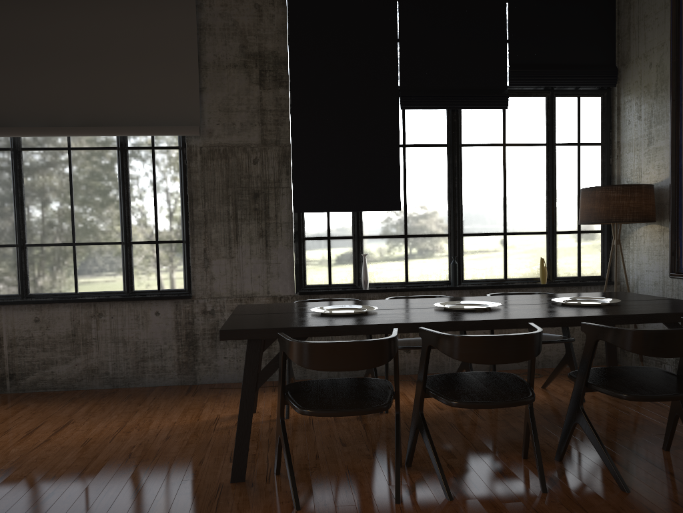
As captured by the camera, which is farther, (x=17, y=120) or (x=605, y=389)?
(x=17, y=120)

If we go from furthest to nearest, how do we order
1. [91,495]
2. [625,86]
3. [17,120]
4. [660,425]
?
[625,86], [17,120], [660,425], [91,495]

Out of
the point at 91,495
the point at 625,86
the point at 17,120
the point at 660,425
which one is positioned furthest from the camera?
the point at 625,86

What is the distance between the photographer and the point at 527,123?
6.93 m

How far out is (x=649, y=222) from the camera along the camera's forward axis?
637cm

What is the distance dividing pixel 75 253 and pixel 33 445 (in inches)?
96.5

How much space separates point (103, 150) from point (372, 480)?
4.70 metres

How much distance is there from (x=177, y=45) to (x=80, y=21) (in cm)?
102

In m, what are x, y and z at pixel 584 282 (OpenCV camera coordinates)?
(2.85, 0.09, 6.94)

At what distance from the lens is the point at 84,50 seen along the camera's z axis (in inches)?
247

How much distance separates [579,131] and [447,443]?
172 inches

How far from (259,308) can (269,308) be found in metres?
0.09

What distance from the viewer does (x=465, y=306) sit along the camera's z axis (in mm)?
4795

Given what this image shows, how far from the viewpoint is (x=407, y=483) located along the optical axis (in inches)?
148

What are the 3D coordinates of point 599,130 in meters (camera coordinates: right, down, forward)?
(3.07, -1.72, 7.02)

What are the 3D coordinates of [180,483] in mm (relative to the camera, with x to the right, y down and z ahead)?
(-1053, 1355, 3863)

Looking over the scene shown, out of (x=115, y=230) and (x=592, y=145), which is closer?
(x=115, y=230)

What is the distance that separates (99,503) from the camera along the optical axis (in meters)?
3.58

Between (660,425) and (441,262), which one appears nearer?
(660,425)

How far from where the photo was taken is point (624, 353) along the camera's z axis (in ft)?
22.9

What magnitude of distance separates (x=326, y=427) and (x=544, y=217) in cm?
380

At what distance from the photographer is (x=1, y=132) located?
6.13 m

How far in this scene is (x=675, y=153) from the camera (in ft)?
19.1
